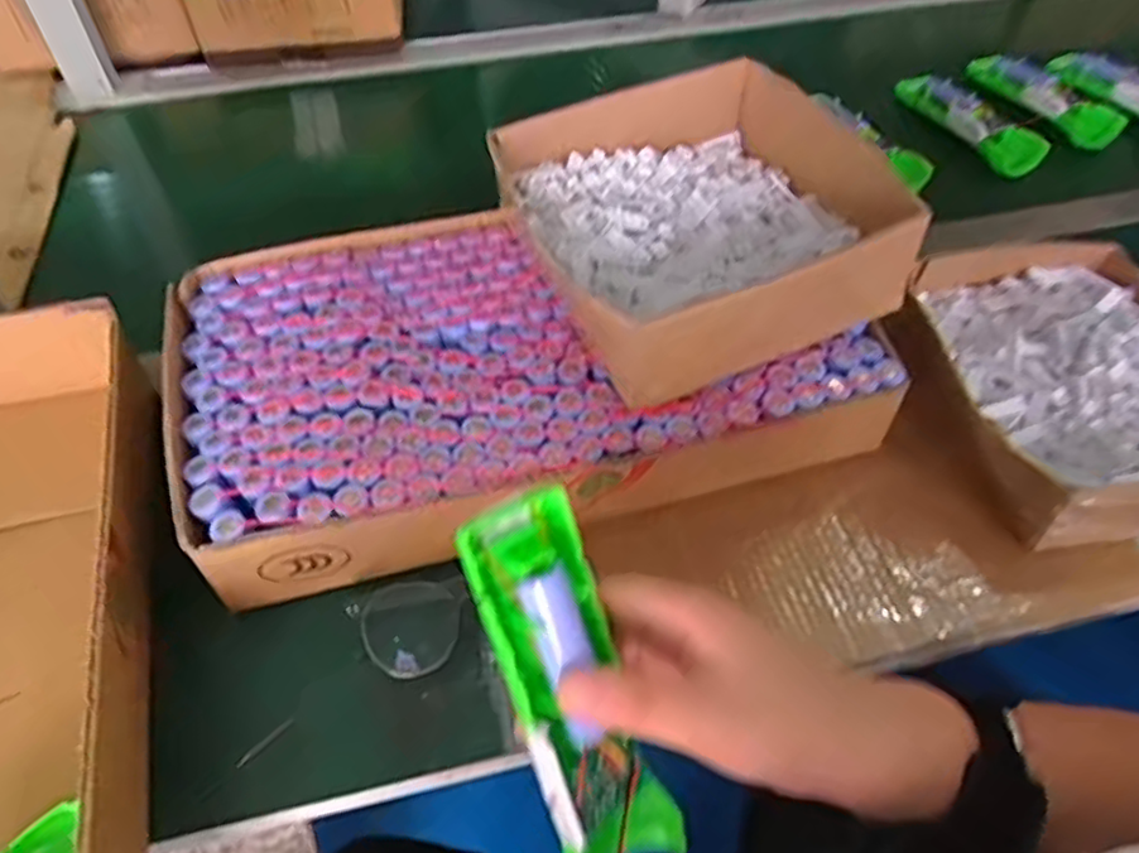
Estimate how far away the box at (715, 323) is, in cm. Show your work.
Edges: (557, 288), (885, 157)
Physical size ≈ 22.1 cm
Apparent size = √((885 − 557)² + (288 − 157)²) = 353 px
Focal length ≈ 790 px
Depth = focal length × physical size ÷ apparent size = 790 × 22.1 ÷ 353 = 49.5 cm
